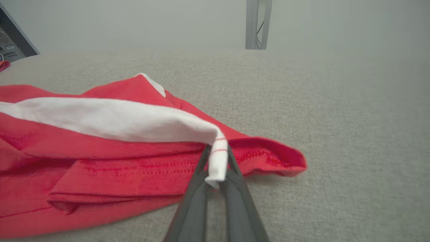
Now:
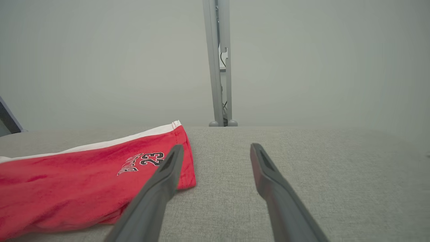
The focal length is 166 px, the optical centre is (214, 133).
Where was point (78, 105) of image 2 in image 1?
[93, 27]
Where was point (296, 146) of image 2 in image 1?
[362, 71]
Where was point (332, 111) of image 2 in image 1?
[393, 46]
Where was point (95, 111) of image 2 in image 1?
[112, 35]
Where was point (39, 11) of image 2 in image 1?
out of view
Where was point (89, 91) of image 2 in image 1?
[103, 9]
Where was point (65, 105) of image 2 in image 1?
[80, 28]
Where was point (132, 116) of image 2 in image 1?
[152, 42]
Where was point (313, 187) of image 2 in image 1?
[388, 114]
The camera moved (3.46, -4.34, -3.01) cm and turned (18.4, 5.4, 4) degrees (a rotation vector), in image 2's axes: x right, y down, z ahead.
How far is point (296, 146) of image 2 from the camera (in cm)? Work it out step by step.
Match in image 1: (362, 71)
Lens distortion: too large to triangulate
Depth ≈ 27.8 cm
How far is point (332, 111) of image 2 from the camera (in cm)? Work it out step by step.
Match in image 1: (393, 46)
Lens distortion: too large to triangulate
Depth ≈ 59.2 cm
